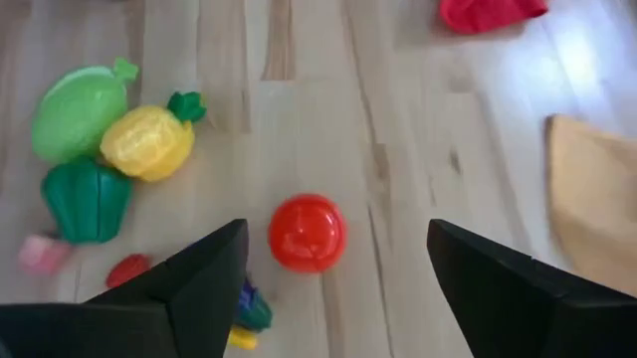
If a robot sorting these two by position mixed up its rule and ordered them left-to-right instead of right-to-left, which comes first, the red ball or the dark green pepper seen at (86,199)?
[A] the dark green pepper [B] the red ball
A
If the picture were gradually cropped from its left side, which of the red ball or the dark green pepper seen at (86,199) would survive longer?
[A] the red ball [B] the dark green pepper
A
